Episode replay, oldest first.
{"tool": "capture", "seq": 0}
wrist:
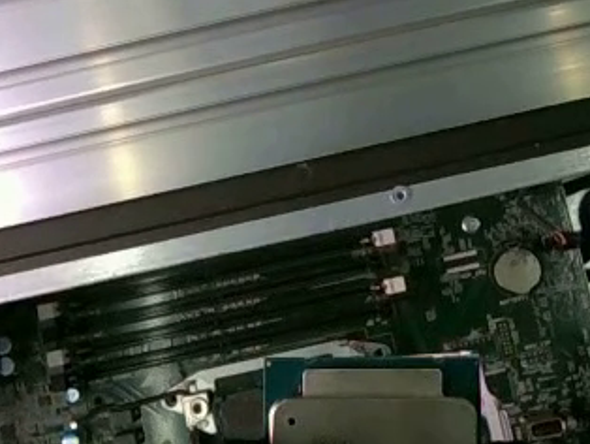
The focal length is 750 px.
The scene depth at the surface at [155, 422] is 33.7 centimetres.
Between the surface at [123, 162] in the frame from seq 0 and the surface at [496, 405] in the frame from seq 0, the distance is 21.1 centimetres.
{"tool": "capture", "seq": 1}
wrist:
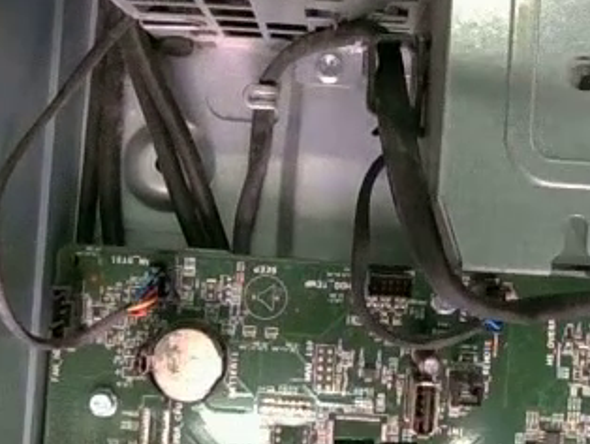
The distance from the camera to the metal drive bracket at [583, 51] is 12.6 centimetres.
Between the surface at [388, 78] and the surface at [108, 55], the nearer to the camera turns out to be the surface at [388, 78].
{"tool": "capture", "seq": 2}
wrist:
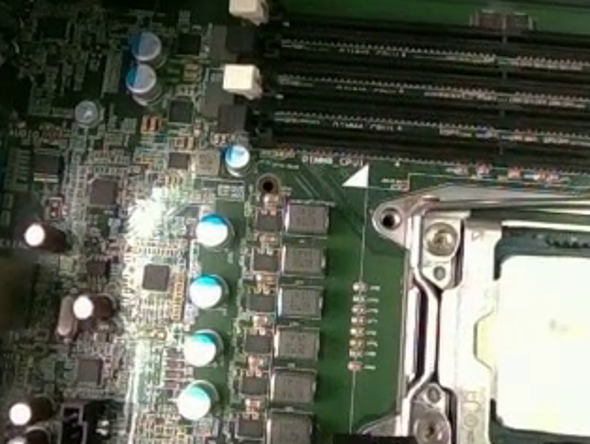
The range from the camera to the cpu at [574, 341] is 18.1 centimetres.
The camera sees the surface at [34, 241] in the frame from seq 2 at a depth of 18.4 centimetres.
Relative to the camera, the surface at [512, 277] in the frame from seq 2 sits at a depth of 18.4 centimetres.
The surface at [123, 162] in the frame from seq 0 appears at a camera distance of 37.5 centimetres.
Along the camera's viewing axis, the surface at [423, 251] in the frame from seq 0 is 33.2 centimetres out.
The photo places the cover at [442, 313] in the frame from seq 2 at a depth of 18.5 centimetres.
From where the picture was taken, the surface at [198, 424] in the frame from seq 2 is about 19.0 centimetres away.
